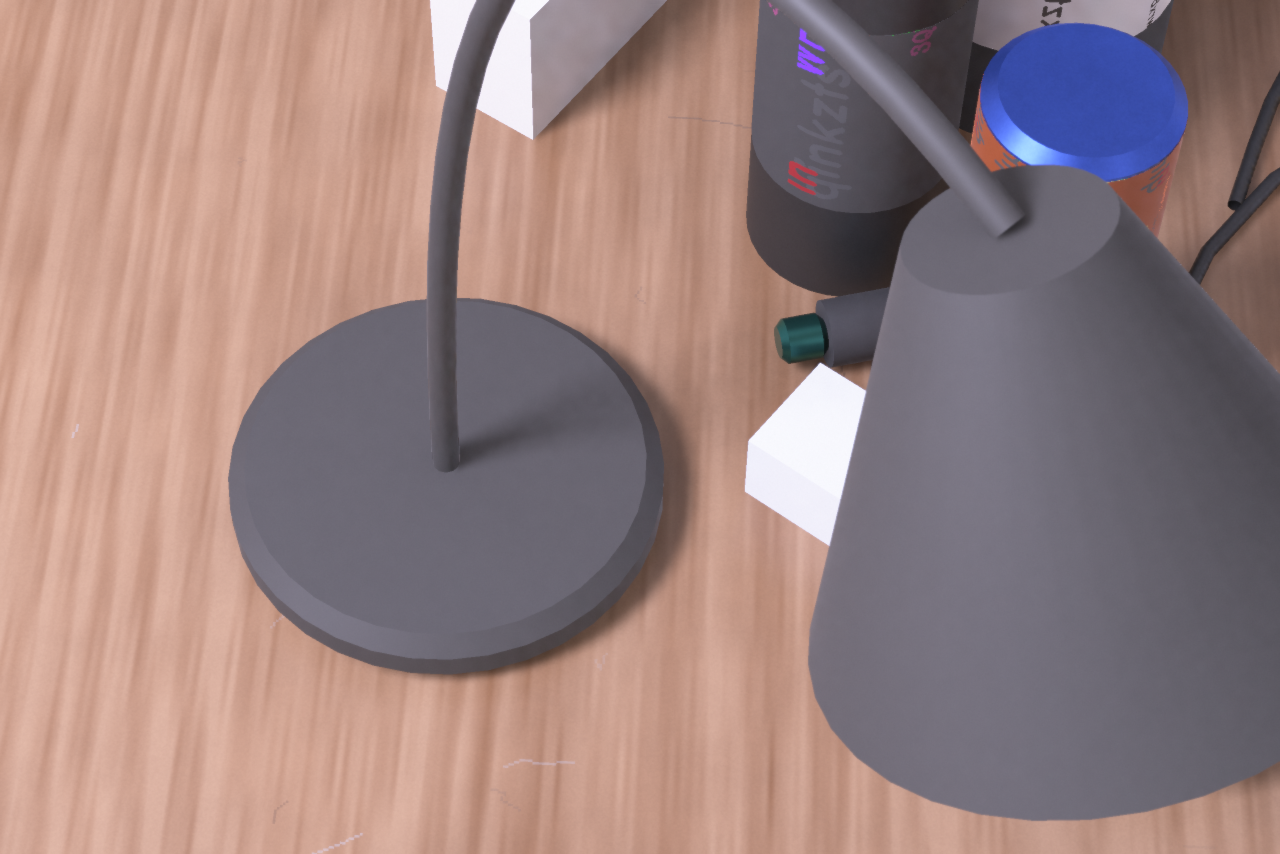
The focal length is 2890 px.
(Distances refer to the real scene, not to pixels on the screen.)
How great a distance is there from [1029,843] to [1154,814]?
3.5 centimetres

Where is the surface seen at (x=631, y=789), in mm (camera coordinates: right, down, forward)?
(-2, 96, 770)

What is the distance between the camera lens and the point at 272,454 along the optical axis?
0.808 metres

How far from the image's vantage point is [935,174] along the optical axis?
832 mm

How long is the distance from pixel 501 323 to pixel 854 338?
0.335ft

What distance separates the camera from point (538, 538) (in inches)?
31.23

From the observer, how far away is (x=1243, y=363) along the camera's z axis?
52.8 cm

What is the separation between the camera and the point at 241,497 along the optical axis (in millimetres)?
802

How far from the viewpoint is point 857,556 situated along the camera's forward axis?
21.51 inches

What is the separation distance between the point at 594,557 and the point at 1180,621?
295 mm

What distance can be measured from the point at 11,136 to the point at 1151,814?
0.404 m

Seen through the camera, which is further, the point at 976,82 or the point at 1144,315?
the point at 976,82

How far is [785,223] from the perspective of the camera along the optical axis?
33.37 inches

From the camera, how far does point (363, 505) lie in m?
0.799

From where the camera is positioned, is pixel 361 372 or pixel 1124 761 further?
pixel 361 372

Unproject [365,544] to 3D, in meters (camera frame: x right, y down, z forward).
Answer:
(-0.075, 0.032, 0.792)

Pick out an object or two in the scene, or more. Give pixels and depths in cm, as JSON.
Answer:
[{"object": "plug", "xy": [834, 330], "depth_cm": 83.4}]

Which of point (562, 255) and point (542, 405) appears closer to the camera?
point (542, 405)
